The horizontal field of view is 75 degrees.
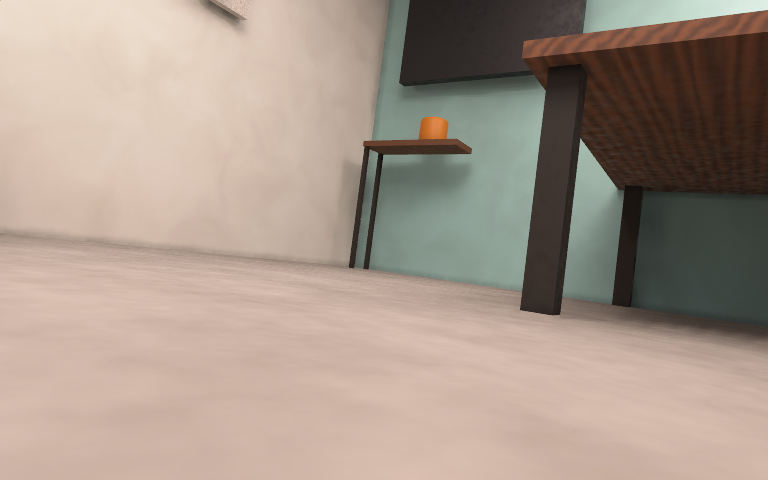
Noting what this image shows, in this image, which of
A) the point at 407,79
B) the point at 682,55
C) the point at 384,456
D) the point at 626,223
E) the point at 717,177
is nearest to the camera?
the point at 384,456

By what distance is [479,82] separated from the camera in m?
3.659

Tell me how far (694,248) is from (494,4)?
2.059 meters

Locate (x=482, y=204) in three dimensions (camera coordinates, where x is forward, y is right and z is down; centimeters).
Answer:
(355.1, 69.8, -25.2)

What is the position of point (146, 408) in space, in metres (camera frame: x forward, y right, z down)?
(0.261, -0.124, 0.088)

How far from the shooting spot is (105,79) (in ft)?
7.551

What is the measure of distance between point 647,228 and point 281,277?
94.41 inches

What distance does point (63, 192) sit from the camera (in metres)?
2.194

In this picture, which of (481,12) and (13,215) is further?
(481,12)

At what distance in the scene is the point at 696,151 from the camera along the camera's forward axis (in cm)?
207.1

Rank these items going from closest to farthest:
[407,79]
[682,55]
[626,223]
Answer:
1. [682,55]
2. [626,223]
3. [407,79]

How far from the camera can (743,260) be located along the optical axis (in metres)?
2.719

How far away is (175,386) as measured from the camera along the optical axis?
0.999 ft

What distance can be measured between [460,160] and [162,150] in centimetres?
203.1

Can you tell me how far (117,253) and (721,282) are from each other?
9.716ft

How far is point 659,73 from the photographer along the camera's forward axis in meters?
1.386

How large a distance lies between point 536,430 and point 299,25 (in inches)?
135.33

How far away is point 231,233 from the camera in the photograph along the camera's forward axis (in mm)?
2990

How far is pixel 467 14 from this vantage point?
141.25 inches

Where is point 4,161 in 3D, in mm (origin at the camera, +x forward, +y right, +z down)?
(2001, -1516, -314)

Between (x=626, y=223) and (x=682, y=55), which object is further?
(x=626, y=223)

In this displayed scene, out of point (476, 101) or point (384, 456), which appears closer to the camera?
point (384, 456)

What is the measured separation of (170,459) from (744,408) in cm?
49.0
